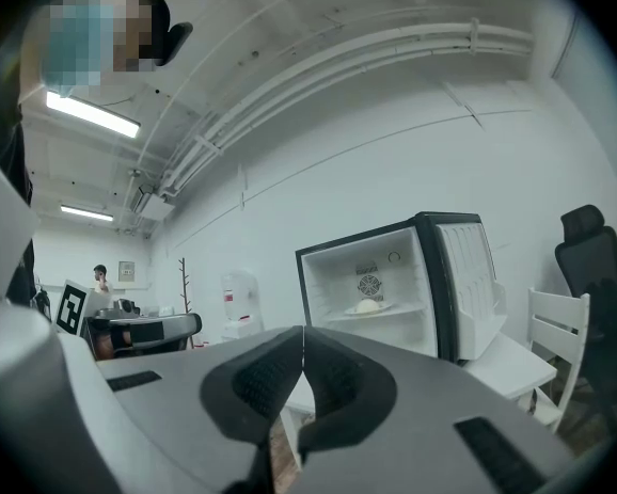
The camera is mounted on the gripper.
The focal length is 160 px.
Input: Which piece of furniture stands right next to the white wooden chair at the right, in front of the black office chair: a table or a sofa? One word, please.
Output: Table
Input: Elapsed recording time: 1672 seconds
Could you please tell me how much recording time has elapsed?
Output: 1672 seconds
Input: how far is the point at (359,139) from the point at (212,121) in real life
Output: 1507 millimetres.
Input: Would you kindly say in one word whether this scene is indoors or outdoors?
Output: Indoors
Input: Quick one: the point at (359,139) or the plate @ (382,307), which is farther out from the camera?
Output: The point at (359,139).
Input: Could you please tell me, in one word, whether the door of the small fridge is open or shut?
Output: Open
